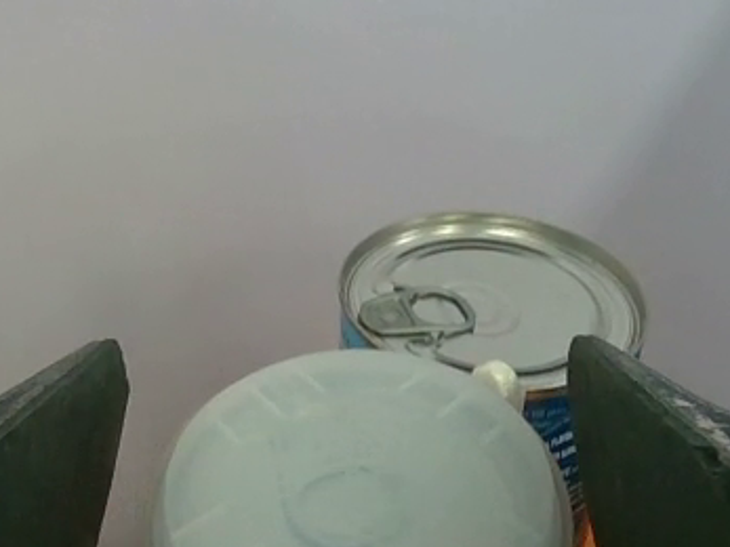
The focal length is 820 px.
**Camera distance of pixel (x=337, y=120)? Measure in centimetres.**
37.0

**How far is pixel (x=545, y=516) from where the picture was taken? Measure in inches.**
4.8

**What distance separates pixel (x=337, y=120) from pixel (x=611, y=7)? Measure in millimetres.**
147

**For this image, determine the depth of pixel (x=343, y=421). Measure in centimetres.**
13.5

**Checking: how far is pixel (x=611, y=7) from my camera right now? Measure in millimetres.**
395

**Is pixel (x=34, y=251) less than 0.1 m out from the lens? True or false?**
false

